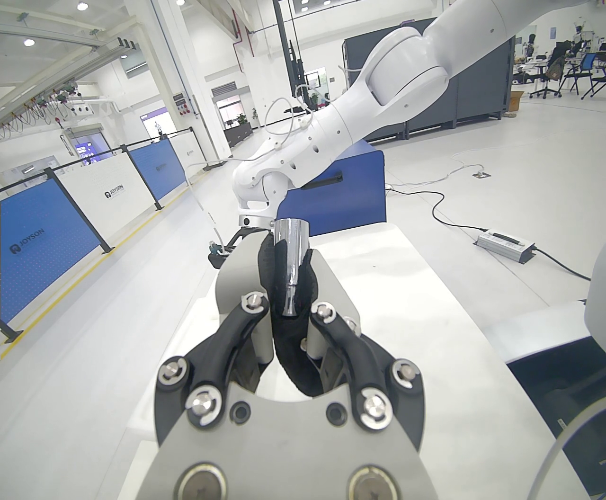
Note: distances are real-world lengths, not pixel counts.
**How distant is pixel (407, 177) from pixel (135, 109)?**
Estimated: 7.05 metres.

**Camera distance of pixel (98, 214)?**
Its depth is about 2.98 metres.

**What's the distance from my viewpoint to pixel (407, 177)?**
2.49 metres or so.

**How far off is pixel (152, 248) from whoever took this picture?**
That's 2.66 metres.

